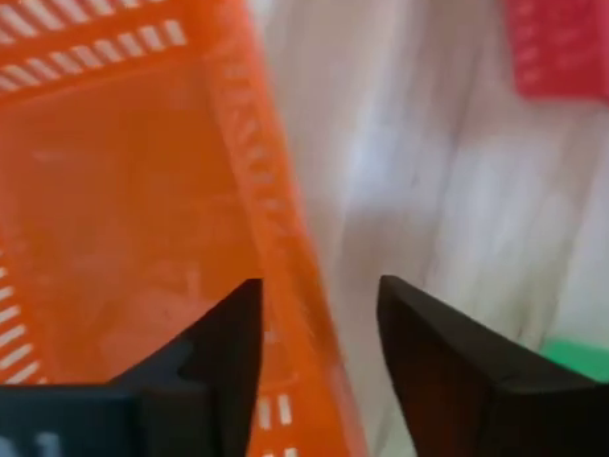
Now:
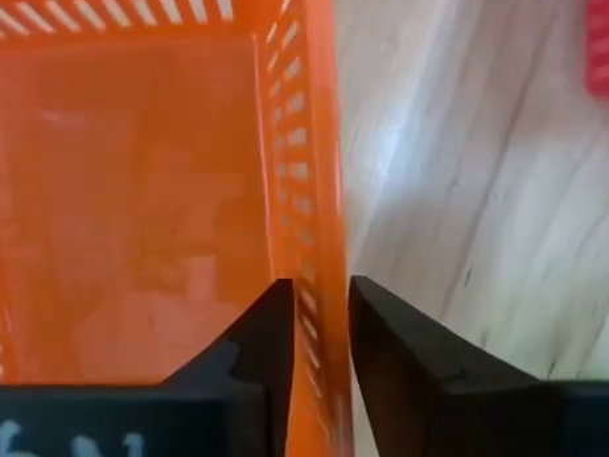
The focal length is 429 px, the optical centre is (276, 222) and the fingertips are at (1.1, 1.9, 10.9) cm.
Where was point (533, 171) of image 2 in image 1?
[481, 165]
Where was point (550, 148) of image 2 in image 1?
[493, 144]
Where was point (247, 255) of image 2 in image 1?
[232, 257]
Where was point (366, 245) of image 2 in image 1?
[345, 243]
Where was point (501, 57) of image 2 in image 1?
[444, 69]
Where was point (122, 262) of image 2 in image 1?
[130, 275]
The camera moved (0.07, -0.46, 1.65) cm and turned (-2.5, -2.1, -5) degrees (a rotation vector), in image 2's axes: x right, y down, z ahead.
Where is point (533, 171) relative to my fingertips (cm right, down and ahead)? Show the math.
Match in image 1: (481, 165)
Lens distortion: small
Without the rotation = (481, 165) rotated by (2.5, 2.1, 5) degrees = (507, 164)
Disparity in x = 507 - 533 = -26 px
Pixels from centre = 507 - 276 = 231 px
Depth = (focal length · move right - pixels from centre · move ahead) / disparity = (429 · 0.07 - 231 · 1.65) / (-26) = (30.03 - 381.15) / (-26) = -351.12 / (-26) = 13.5 cm
Right of the camera = (x - centre x) · depth / focal length = (533 - 276) · 13.5 / 429 = 8.1 cm
Down from the camera = (y - centre y) · depth / focal length = (171 - 222) · 13.5 / 429 = -1.6 cm
Offset = (right, down, depth) - fingertips = (8.1, -1.6, 13.5) - (1.1, 1.9, 10.9) = (7.0, -3.5, 2.6) cm
Between the fingers? no
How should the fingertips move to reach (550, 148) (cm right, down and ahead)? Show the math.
Match in image 1: (493, 144)
Lens distortion: small
Without the rotation = (493, 144) rotated by (2.5, 2.1, 5) degrees = (522, 143)
Disparity in x = 522 - 550 = -28 px
Pixels from centre = 522 - 276 = 246 px
Depth = (focal length · move right - pixels from centre · move ahead) / disparity = (429 · 0.07 - 246 · 1.65) / (-28) = (30.03 - 405.9) / (-28) = -375.87 / (-28) = 13.4 cm
Right of the camera = (x - centre x) · depth / focal length = (550 - 276) · 13.4 / 429 = 8.6 cm
Down from the camera = (y - centre y) · depth / focal length = (148 - 222) · 13.4 / 429 = -2.3 cm
Offset = (right, down, depth) - fingertips = (8.6, -2.3, 13.4) - (1.1, 1.9, 10.9) = (7.5, -4.2, 2.5) cm
Between the fingers? no
